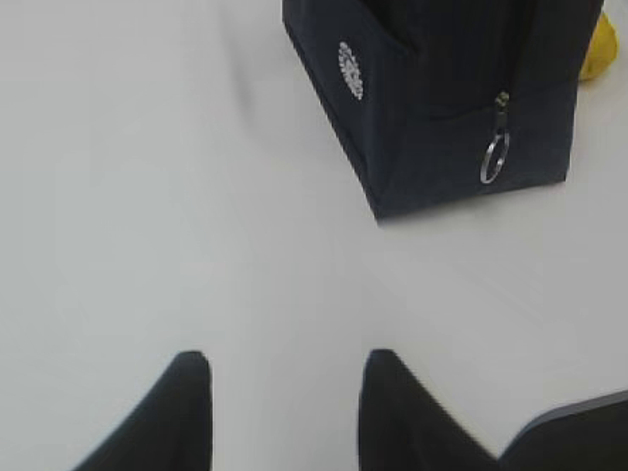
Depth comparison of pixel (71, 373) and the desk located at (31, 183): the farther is the desk located at (31, 183).
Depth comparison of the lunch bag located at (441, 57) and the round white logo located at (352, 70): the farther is the round white logo.
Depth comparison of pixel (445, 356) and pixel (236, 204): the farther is pixel (236, 204).
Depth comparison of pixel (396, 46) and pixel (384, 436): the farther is pixel (396, 46).
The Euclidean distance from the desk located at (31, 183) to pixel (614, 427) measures 37.5 centimetres.
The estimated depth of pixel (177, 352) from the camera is 38.5 centimetres.
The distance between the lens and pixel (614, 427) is 35.2 centimetres.
